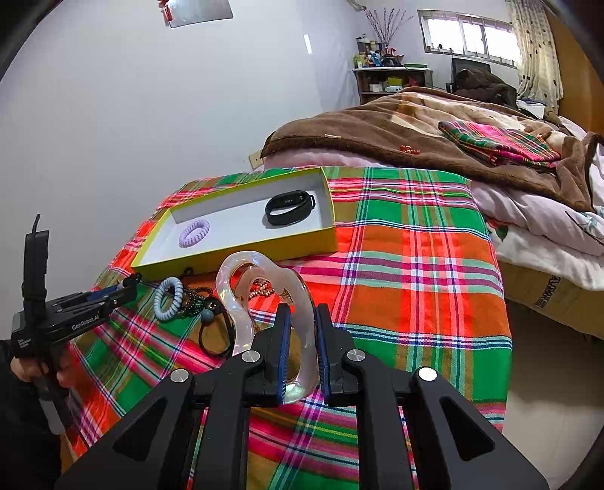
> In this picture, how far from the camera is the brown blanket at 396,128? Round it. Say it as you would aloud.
Fifty-four centimetres
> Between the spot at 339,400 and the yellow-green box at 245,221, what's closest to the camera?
The spot at 339,400
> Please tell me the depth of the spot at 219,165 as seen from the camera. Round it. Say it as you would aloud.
One hundred nine centimetres
